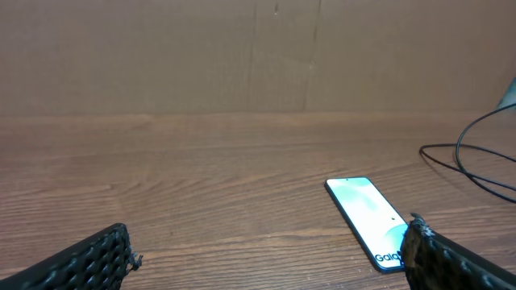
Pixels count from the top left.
How far would the fingers have to move in a straight line to touch the phone?
Measured at the fingertips, my distance to the phone is 28.8 cm.

